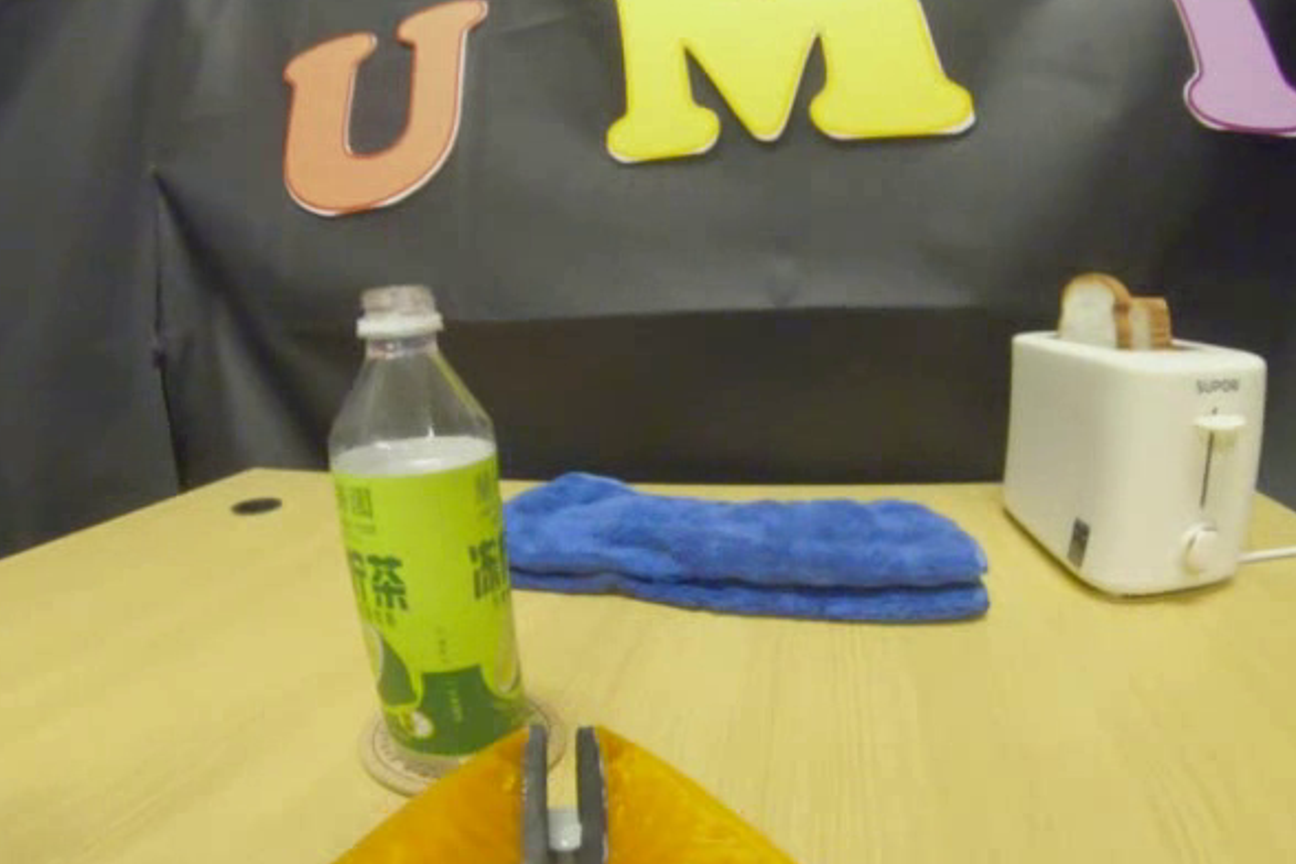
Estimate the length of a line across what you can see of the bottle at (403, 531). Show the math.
Real size ≈ 5.1 cm
Edges: (345, 541), (501, 515)
Size in the image = √((501 − 345)² + (541 − 515)²) = 158 px
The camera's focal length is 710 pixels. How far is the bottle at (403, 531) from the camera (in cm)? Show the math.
Depth = focal length × real size / size in the image = 710 × 5.1 / 158 = 22.9 cm
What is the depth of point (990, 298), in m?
0.53
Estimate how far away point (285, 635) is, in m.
0.38
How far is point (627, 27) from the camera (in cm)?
64.9
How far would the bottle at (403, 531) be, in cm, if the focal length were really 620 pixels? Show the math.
Depth = focal length × real size / size in the image = 620 × 5.1 / 158 = 20.0 cm
